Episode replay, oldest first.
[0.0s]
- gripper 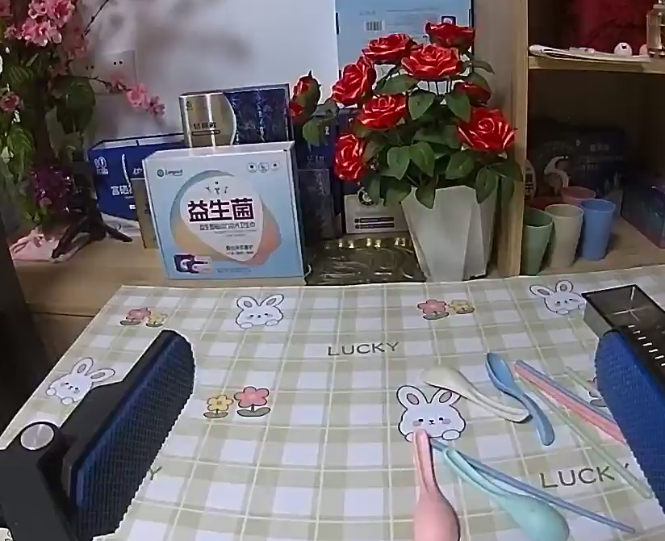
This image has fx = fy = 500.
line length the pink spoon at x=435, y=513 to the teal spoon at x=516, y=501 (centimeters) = 7.3
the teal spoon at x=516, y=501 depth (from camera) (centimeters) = 39.3
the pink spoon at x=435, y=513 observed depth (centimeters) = 40.8
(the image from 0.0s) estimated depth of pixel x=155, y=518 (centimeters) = 41.8
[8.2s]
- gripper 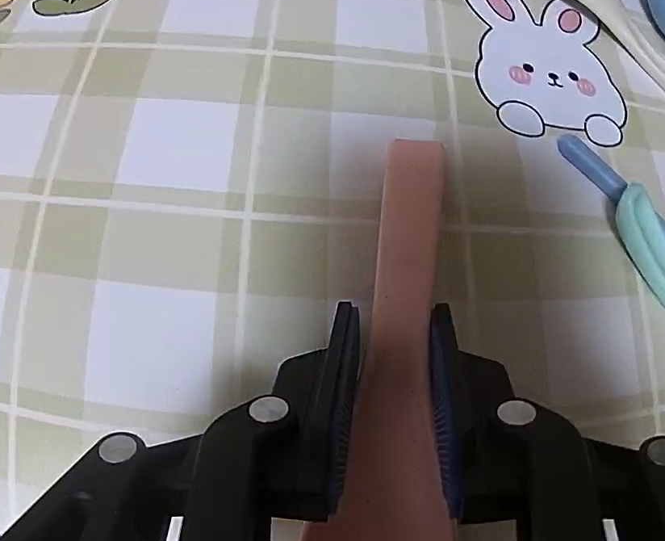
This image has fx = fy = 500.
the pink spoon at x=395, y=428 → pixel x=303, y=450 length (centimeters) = 3.9
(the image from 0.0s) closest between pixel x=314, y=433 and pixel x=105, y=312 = pixel x=314, y=433
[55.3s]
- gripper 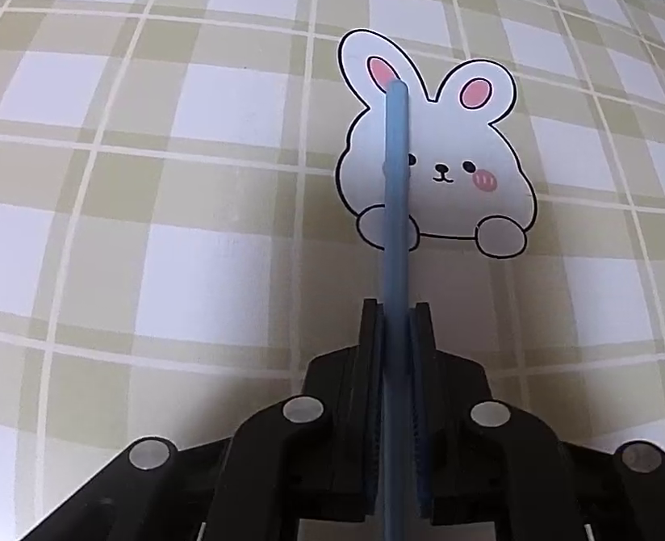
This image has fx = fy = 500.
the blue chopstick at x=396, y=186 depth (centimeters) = 15.2
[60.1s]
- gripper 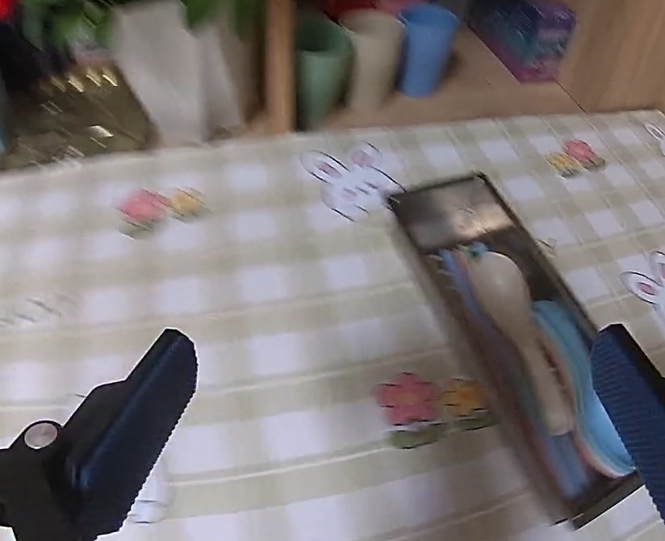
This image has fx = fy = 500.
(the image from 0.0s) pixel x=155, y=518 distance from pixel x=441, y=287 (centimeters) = 54.7
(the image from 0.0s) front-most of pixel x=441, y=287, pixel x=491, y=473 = pixel x=491, y=473
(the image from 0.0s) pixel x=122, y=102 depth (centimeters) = 108.7
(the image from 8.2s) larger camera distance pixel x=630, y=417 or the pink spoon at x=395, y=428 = pixel x=630, y=417
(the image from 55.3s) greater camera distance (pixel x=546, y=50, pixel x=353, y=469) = pixel x=546, y=50
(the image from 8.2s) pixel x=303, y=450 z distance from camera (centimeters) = 8.1
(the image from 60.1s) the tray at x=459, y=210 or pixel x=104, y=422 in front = pixel x=104, y=422
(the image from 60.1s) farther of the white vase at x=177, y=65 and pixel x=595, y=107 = pixel x=595, y=107
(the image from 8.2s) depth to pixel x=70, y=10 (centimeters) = 15.8
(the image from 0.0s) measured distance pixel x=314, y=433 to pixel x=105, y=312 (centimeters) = 44.7
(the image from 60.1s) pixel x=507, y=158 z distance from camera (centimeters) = 49.3
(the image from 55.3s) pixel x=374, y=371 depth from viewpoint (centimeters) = 10.0
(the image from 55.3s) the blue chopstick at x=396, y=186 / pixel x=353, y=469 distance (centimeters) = 9.7
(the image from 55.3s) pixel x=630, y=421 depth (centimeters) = 13.7
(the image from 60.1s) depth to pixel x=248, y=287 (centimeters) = 38.6
